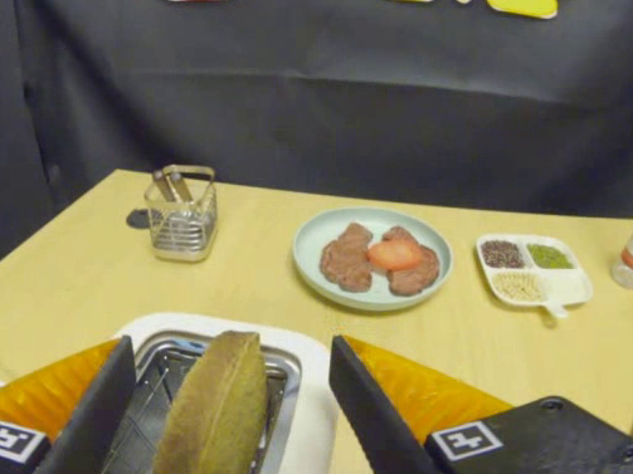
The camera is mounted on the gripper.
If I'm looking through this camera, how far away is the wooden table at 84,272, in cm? 42.6 cm
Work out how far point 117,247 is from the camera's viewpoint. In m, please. 0.481 m
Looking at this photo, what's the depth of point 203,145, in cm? 73.2 cm
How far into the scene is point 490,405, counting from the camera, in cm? 10.0 cm
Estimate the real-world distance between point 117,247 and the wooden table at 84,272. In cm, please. 6.8 cm
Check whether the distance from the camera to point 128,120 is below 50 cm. nope
